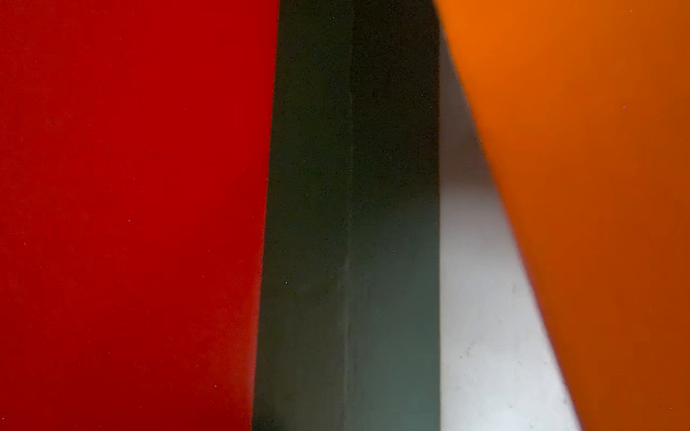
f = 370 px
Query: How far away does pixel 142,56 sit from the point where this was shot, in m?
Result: Approximately 0.063 m
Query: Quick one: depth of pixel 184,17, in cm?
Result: Approximately 7.0 cm
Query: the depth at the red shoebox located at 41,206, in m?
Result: Approximately 0.049 m
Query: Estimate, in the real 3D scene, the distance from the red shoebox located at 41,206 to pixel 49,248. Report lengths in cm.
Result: Approximately 0.6 cm
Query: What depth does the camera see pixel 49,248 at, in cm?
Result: Approximately 5.0 cm
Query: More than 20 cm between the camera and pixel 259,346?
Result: No
